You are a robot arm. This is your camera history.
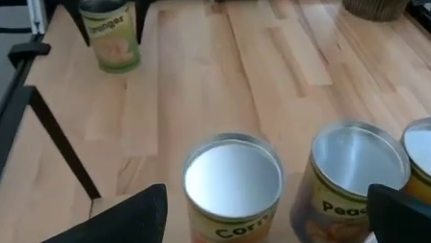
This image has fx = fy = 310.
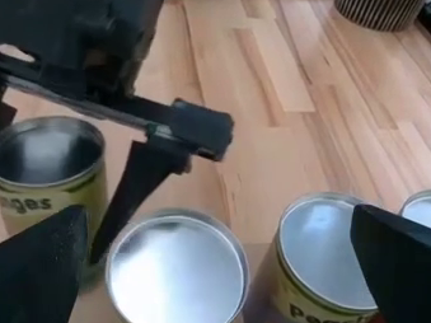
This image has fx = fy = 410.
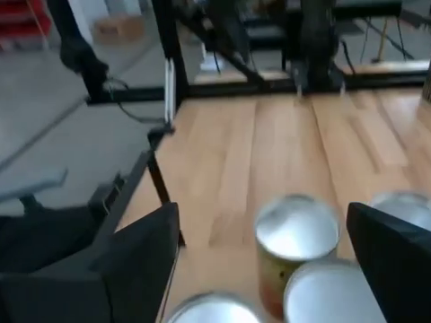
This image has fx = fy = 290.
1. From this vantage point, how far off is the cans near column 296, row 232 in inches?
9 inches.
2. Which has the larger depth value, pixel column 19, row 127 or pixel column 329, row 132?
Pixel column 19, row 127.
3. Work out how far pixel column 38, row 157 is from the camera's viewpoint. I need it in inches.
87 inches.
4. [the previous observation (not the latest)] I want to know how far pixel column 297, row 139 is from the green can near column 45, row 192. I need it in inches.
12 inches.
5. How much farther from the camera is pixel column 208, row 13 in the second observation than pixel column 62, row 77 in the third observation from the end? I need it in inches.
4 inches.
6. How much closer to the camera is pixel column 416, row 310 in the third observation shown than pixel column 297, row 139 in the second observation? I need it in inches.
16 inches.
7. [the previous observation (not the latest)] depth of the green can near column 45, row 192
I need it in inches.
8 inches.
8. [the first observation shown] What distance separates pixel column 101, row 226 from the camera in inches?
3 inches.
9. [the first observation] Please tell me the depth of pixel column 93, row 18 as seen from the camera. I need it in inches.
18 inches.
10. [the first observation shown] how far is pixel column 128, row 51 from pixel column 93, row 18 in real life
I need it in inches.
3 inches.
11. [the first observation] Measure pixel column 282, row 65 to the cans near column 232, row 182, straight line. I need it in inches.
14 inches.
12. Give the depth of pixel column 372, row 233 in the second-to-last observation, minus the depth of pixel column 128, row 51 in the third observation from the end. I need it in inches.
-16 inches.
